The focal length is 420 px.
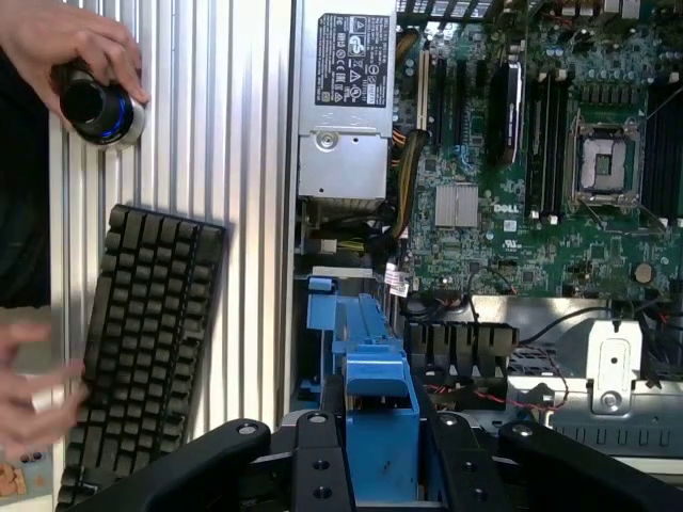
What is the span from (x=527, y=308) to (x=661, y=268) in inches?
5.78

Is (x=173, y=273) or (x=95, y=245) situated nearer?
(x=173, y=273)

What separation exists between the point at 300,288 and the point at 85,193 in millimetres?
313

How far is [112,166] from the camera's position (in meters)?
0.471

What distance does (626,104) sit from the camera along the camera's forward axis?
0.436 meters

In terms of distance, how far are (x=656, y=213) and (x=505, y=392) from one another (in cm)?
25.8

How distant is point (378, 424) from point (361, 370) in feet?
0.057

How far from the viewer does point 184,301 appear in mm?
448

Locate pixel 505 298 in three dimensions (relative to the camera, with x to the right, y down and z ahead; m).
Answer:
(0.182, 0.041, 0.463)

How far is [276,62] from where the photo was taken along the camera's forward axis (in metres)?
0.463

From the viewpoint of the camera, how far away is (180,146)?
0.471 m

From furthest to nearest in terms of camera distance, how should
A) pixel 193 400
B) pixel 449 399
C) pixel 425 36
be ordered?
pixel 193 400 → pixel 425 36 → pixel 449 399

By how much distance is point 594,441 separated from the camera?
1.233 feet

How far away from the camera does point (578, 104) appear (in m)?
0.439

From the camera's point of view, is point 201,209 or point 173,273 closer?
point 173,273

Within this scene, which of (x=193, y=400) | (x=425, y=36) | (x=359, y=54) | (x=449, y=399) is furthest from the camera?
(x=193, y=400)

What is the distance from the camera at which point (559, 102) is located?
436 millimetres

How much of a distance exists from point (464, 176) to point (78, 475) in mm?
536

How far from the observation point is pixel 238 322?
1.571 ft

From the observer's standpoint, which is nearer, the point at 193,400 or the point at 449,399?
the point at 449,399

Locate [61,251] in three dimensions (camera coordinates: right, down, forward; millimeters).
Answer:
(-318, -11, 474)

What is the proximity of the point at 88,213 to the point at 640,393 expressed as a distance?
1.945 ft

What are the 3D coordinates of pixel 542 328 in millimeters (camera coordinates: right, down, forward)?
(225, 75, 466)
